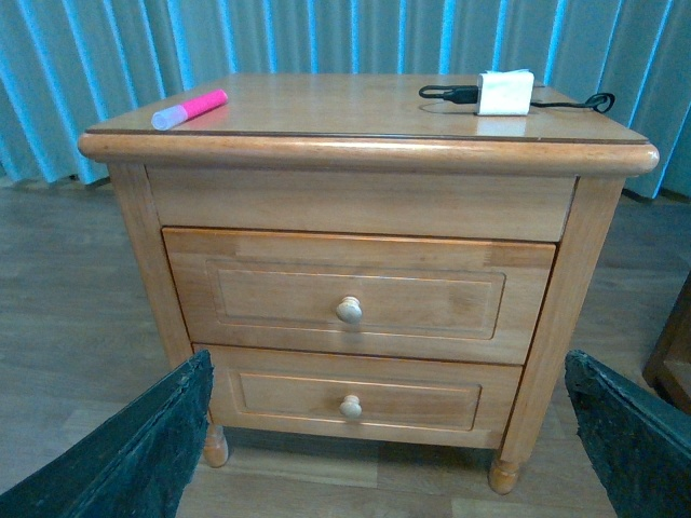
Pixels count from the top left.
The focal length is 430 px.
Suppose the white charger block located at <506, 91> doesn't move. Would the gripper need to move left to come in line with it?
[A] No
[B] Yes
A
OK, so which way does the pink marker located at <191, 108> need to be slid to line up with the gripper, left or right in this view?
[A] right
[B] left
A
If the top drawer located at <356, 295> stays put, which way does the white charger block located at <506, 91> go to reach it, right or left?
[A] left
[B] right
A
Would moving the gripper ahead by 14 centimeters carry its fingertips past the top drawer located at <356, 295>?
[A] No
[B] Yes
A
